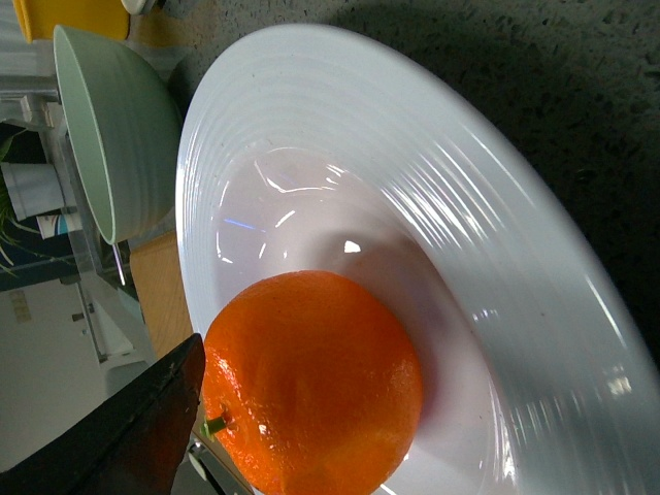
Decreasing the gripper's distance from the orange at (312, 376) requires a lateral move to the left.
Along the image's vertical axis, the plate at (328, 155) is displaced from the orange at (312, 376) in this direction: up.
